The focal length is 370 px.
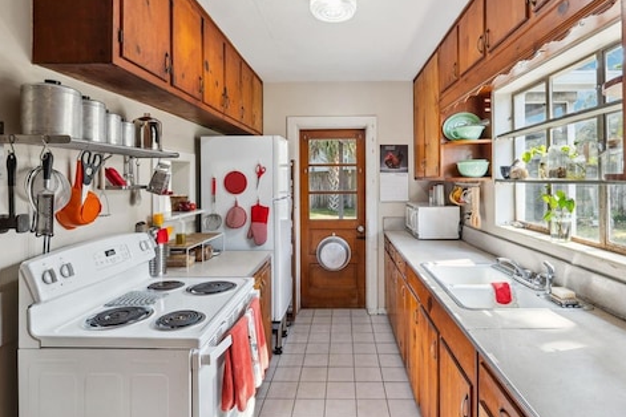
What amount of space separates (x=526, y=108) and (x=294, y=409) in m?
2.53

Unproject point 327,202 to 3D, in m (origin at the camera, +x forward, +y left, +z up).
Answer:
(4.14, -0.18, 0.08)

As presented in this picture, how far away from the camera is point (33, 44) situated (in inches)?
57.6

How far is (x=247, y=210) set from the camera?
3155 millimetres

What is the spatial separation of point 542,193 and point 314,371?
2075 mm

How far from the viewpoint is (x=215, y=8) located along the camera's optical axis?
2.22 metres

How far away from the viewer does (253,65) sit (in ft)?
11.1

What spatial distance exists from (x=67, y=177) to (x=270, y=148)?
5.35 feet

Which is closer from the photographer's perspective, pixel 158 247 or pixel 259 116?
pixel 158 247

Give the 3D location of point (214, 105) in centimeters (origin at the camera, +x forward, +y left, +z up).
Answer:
(253, 66, 71)

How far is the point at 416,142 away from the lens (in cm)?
378

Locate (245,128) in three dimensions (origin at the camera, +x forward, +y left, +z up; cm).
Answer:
(333, 60, 73)

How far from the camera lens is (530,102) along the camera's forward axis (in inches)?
92.3

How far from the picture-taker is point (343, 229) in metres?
4.12

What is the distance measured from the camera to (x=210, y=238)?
2.84 m

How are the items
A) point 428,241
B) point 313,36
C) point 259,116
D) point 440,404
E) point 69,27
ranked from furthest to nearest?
point 259,116 > point 428,241 > point 313,36 > point 440,404 > point 69,27

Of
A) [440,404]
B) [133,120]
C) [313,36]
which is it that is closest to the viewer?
[440,404]

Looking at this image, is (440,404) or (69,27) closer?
(69,27)

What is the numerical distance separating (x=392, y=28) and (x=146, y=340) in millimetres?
2312

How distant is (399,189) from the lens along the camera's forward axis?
3.90 metres

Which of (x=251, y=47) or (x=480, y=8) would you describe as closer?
(x=480, y=8)

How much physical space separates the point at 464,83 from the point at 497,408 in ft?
5.97

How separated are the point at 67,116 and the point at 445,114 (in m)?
2.41
